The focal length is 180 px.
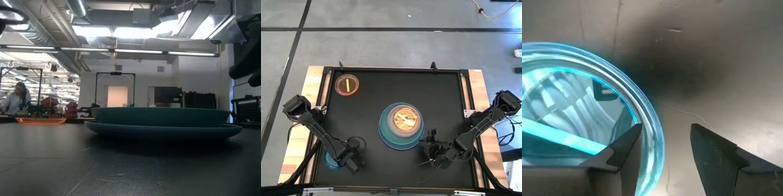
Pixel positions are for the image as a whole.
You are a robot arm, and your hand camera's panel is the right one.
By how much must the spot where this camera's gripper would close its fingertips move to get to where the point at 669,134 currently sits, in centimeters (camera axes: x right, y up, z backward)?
(0.6, -1.1, -4.2)

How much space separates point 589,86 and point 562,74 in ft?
0.07

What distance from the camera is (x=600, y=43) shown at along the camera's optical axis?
12.4 centimetres

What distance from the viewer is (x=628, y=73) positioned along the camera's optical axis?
13.1cm

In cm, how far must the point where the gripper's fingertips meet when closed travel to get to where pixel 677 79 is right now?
4.3

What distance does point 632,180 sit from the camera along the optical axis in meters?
0.08

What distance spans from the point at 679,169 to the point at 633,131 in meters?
0.10

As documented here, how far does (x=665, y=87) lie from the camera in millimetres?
136

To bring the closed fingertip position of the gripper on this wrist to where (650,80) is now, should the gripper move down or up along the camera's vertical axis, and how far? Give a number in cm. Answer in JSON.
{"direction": "up", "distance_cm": 3.3}

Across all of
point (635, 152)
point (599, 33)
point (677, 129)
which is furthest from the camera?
point (677, 129)

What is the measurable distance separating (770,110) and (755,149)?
39 millimetres

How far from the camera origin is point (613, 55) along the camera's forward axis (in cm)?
12.7

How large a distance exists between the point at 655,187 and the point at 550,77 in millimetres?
136

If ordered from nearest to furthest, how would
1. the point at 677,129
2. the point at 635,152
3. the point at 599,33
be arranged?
1. the point at 635,152
2. the point at 599,33
3. the point at 677,129

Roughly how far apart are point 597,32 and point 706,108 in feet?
0.33

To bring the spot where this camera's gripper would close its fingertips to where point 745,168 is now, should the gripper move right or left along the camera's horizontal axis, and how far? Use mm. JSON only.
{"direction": "right", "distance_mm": 22}

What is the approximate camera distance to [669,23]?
0.12 meters

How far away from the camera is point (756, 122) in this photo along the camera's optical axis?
0.15 meters

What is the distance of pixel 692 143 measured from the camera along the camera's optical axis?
103 mm

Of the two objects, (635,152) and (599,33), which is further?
(599,33)

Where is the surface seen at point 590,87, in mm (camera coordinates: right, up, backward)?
(-46, 8, -128)

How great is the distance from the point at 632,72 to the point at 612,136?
2.10 inches

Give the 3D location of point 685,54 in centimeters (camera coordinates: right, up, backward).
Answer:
(2.4, 3.1, -12.8)

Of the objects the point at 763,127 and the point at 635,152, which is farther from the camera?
the point at 763,127

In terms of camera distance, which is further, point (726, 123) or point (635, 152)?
point (726, 123)

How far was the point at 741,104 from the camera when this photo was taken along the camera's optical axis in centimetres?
14.5

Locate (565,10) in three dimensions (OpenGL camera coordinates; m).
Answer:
(-0.058, 0.058, -0.116)
